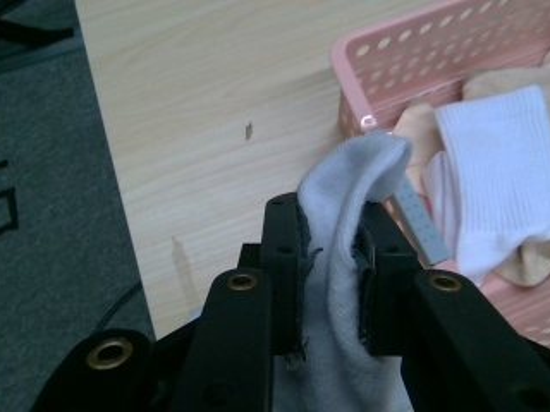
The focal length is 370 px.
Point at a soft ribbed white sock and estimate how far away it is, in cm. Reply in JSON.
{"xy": [513, 199], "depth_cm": 23.8}
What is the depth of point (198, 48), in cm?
33.4
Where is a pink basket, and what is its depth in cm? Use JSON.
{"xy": [403, 60], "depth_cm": 26.6}
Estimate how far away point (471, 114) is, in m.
0.260
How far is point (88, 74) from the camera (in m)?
1.147
